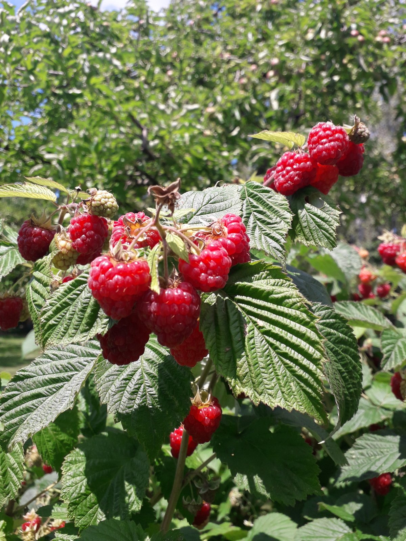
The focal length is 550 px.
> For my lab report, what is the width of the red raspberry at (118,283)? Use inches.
0.8 inches.
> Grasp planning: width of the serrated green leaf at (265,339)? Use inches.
1.5 inches.
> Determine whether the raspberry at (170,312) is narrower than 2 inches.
Yep.
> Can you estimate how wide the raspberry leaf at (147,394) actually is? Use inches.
1.4 inches.
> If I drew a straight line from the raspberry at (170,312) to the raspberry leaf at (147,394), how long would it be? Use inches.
2.3 inches.
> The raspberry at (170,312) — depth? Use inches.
6.8 inches.
